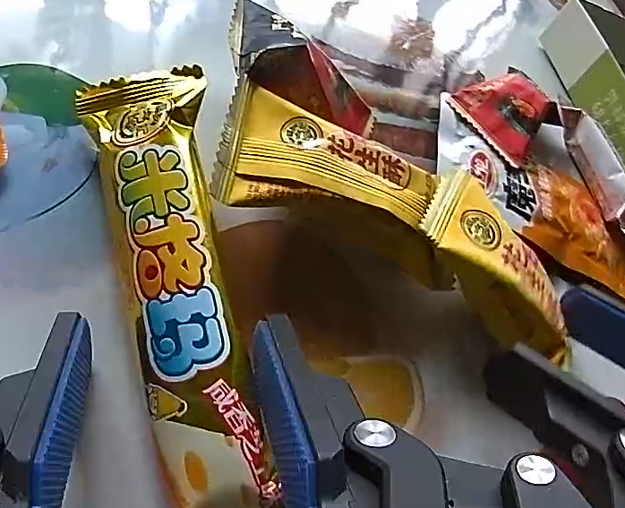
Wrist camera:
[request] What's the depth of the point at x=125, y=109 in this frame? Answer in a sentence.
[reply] That's 13 cm.
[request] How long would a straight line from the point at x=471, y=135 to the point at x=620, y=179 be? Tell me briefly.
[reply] Around 8 cm.
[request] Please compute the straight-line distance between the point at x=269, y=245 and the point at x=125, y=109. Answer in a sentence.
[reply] It's about 5 cm.
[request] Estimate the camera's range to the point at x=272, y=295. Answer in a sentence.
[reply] It's 15 cm away.
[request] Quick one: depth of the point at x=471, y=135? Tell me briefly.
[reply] 20 cm from the camera.
